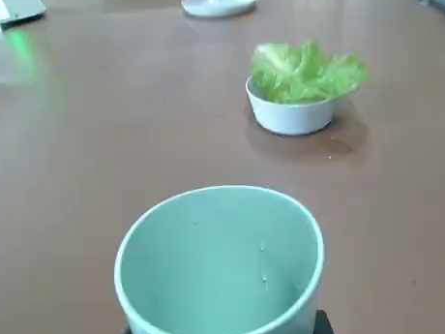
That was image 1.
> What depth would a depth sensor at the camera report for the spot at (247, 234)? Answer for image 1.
5.7 inches
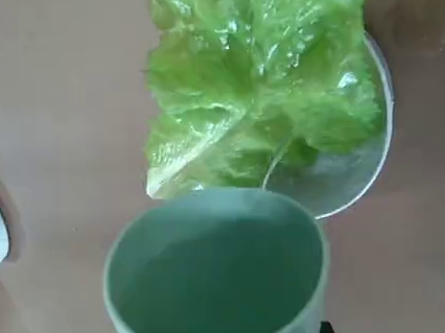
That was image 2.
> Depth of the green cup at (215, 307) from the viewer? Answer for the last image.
6.3 inches
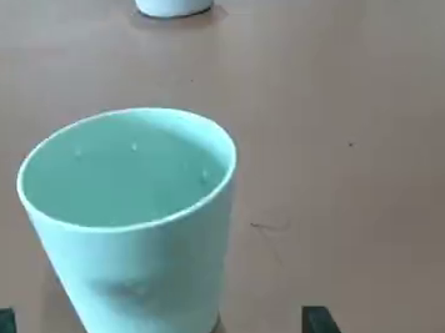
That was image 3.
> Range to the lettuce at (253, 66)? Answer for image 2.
7.8 inches
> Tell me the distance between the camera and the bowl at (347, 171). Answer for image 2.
7.8 inches
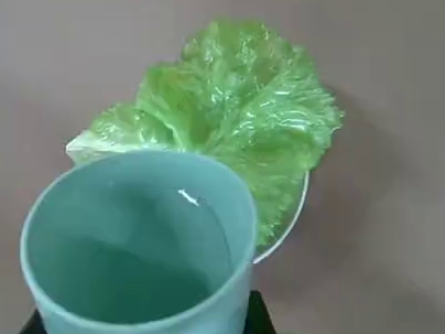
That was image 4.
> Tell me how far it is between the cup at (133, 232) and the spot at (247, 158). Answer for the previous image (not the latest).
7.2 inches
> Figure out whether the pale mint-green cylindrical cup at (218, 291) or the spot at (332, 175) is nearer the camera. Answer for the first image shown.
the pale mint-green cylindrical cup at (218, 291)
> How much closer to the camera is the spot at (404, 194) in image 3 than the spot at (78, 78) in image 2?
3.2 inches
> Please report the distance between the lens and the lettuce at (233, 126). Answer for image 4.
9.5 inches
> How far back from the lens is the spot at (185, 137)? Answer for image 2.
8.9 inches
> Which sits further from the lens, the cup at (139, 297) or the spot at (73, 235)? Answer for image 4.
the cup at (139, 297)
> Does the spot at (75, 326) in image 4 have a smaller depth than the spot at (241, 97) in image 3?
yep
